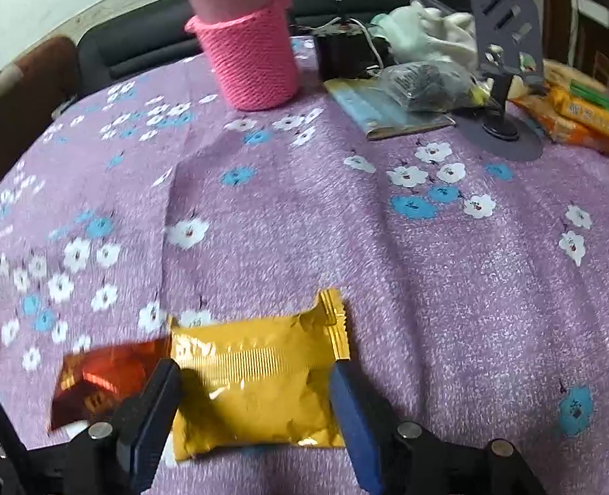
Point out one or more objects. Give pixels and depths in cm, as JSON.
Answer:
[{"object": "stand", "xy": [504, 79], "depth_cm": 19.7}, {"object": "table", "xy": [447, 294], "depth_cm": 14.4}, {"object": "bag", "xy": [426, 87], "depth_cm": 21.9}, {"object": "flask", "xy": [243, 25], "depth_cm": 21.0}]

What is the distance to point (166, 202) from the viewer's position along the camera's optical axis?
7.85 inches

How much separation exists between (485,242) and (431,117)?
12.6 centimetres

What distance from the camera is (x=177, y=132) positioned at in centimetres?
28.6

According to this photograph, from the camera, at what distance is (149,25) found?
98.1 centimetres

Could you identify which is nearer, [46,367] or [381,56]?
[46,367]

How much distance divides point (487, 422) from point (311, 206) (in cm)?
14.1

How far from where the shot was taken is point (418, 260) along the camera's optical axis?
157mm

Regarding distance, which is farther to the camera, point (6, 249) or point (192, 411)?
point (6, 249)

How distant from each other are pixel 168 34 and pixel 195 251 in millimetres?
1253

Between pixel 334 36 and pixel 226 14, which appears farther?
pixel 334 36

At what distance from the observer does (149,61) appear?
1061 mm

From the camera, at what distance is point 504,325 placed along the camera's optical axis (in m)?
0.128

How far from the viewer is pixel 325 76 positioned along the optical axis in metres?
0.299

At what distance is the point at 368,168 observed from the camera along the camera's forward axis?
0.626 feet

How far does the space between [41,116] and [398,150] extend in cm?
153.8

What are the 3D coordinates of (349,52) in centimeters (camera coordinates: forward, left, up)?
(27.5, -4.9, 18.6)

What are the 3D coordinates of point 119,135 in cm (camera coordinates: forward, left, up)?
(31.6, 20.2, 13.2)
